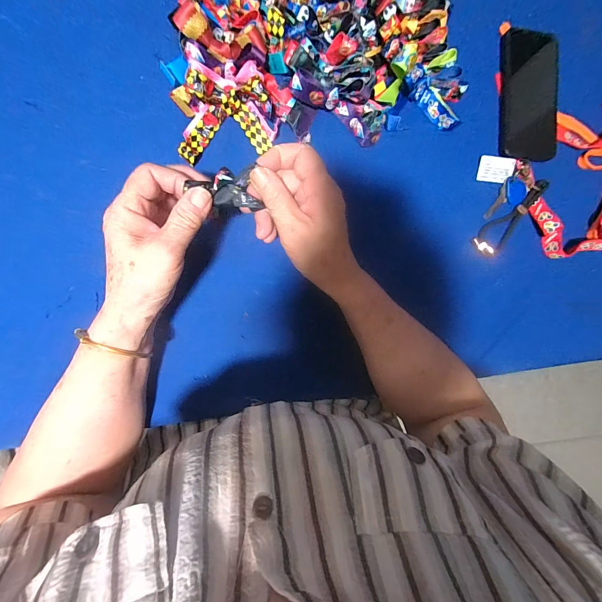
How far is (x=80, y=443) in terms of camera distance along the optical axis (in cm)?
26.0

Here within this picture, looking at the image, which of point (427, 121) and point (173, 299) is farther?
point (427, 121)

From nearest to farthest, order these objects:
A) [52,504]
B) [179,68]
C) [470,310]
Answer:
[52,504]
[179,68]
[470,310]

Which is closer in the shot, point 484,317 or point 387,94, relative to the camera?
point 387,94

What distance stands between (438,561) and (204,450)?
153mm

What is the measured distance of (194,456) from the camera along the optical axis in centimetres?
19.6

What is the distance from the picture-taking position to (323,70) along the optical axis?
32.5 centimetres

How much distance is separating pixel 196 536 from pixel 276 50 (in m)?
0.44

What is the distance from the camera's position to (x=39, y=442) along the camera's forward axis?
0.837 feet

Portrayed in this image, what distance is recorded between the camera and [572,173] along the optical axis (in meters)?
0.41

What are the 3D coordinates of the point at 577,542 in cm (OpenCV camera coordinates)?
(16.2, 14.1, 16.9)

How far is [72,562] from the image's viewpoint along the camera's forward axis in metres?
0.16

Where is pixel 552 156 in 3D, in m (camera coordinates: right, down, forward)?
(0.335, -0.193, 0.385)

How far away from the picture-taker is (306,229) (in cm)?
25.0

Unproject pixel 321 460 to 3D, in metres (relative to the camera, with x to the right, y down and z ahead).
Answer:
(0.014, 0.112, 0.203)

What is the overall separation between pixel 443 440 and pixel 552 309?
0.27 m

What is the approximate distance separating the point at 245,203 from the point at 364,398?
28.3 cm

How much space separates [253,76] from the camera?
298mm

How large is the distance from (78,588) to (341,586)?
0.14 metres

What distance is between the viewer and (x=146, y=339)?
27.9 cm

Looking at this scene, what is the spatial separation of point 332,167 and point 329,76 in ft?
0.31

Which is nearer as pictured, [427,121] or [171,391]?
[171,391]

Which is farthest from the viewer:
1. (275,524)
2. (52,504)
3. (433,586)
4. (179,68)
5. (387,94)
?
(387,94)
